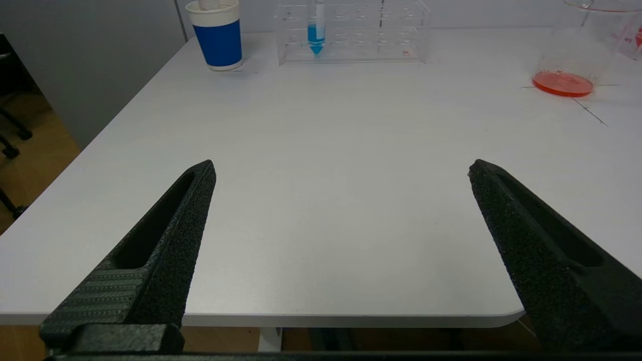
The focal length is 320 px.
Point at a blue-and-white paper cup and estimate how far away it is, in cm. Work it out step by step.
Pixel: (217, 23)
Edges: (197, 36), (240, 33)
Span in the image = sqrt((240 - 197)^2 + (36 - 33)^2) = 43 px
Actual span ≈ 6.5 cm
Depth = focal length * actual span / span in the image = 320 * 6.5 / 43 = 48.4 cm
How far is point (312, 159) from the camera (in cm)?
33.6
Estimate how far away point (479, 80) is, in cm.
46.3
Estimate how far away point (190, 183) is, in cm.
10.4
